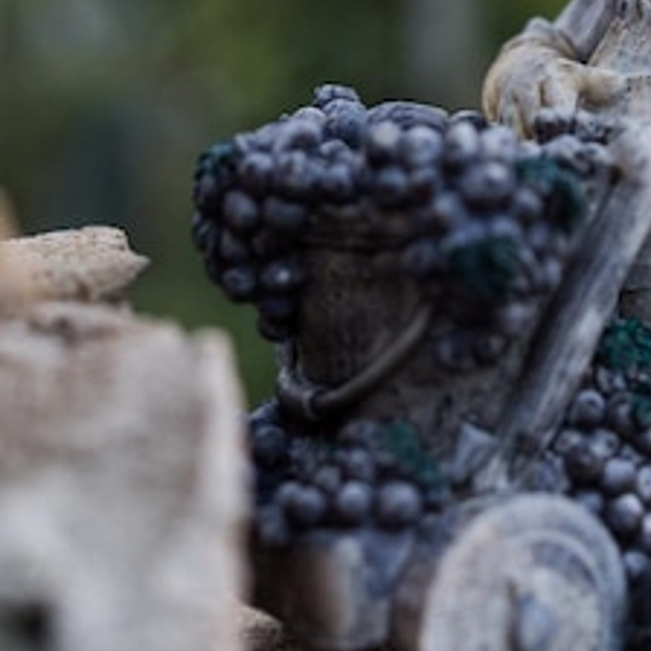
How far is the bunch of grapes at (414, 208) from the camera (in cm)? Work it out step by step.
Opposite edges: (193, 206), (585, 206)
Physical size ≈ 6.1 cm
Apparent size = 585 − 193 = 392 px
Focal length ≈ 2740 px
Distance = focal length × physical size / apparent size = 2740 × 6.1 / 392 = 42.6 cm
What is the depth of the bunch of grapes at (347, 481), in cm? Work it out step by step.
Opposite edges: (254, 483), (444, 483)
Physical size ≈ 2.9 cm
Apparent size = 444 − 254 = 190 px
Distance = focal length × physical size / apparent size = 2740 × 2.9 / 190 = 41.8 cm
